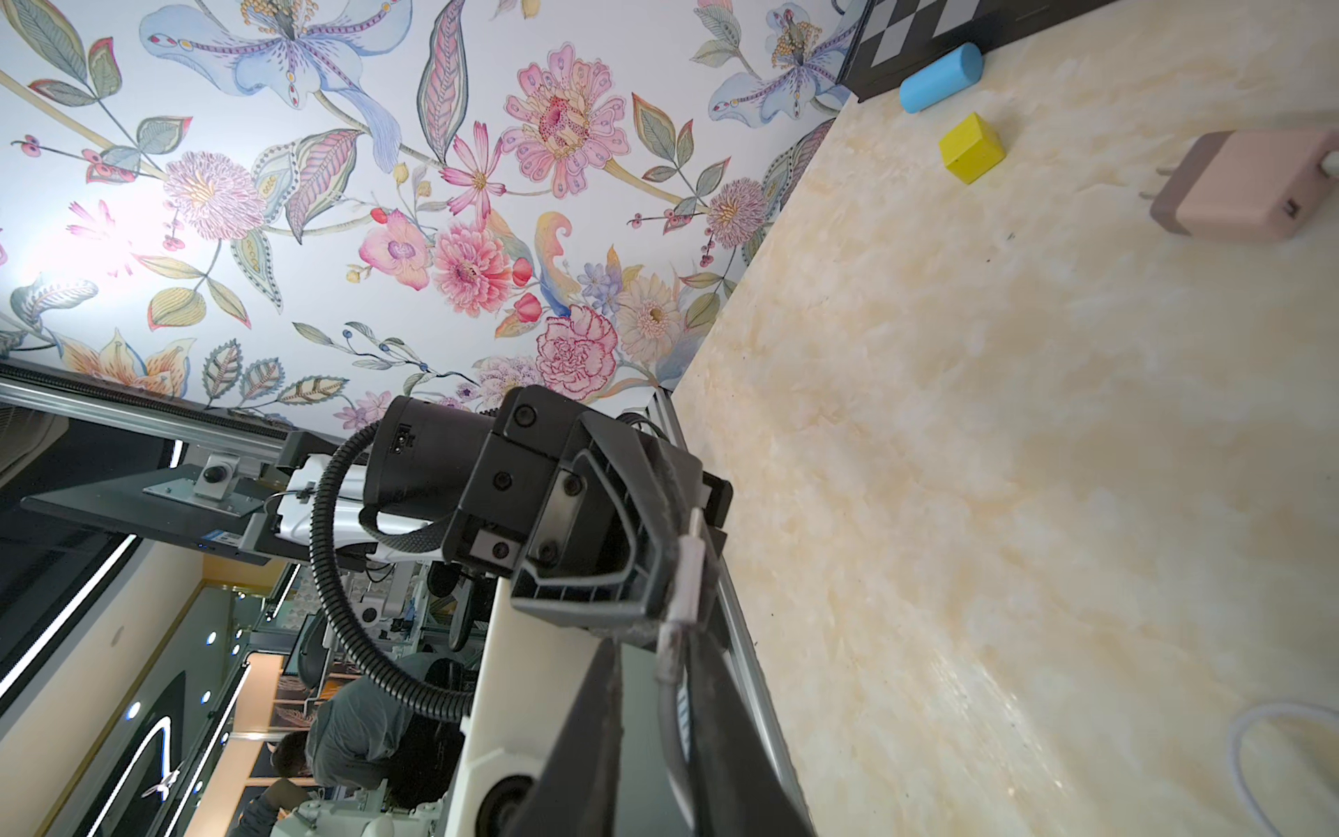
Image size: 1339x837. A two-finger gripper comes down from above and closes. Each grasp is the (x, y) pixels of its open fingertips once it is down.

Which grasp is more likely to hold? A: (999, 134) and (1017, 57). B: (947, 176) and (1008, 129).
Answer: B

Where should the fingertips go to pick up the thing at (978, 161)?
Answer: [[944, 180], [1013, 126]]

